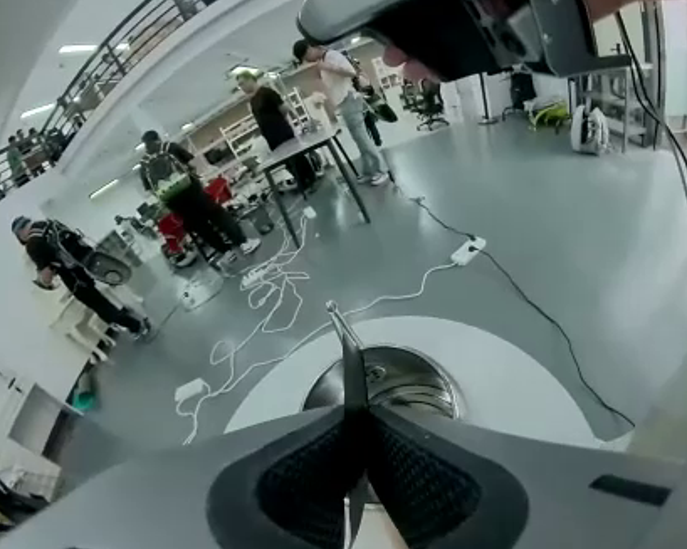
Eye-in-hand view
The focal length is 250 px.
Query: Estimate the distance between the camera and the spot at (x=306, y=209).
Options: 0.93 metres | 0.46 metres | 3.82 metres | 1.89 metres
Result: 3.82 metres
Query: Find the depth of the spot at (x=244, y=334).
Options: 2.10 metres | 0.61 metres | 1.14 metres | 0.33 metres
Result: 2.10 metres
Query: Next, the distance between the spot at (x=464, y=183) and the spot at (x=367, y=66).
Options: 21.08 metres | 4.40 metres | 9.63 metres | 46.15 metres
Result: 9.63 metres
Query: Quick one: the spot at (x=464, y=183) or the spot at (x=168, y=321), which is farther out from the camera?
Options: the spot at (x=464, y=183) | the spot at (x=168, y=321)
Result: the spot at (x=168, y=321)
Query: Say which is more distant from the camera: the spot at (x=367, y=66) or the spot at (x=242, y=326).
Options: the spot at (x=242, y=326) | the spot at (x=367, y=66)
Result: the spot at (x=367, y=66)
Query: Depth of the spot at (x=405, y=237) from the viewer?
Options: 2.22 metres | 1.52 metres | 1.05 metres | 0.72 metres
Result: 2.22 metres
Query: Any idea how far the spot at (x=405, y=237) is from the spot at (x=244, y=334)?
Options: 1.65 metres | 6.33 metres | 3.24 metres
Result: 1.65 metres
